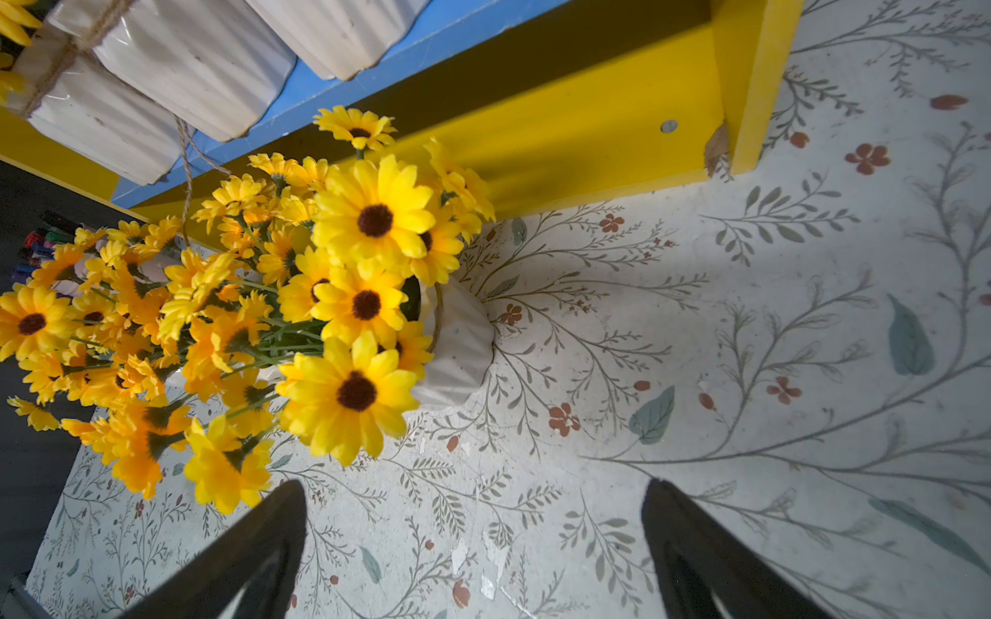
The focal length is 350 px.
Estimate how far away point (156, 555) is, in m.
0.360
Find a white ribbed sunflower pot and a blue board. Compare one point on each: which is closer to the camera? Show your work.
White ribbed sunflower pot: at (462, 353), depth ≈ 21.5 cm
Blue board: at (456, 24), depth ≈ 14.9 cm
Depths: 14.9 < 21.5
Closer: blue board
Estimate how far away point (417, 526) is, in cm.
23.8
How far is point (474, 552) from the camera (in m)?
0.215
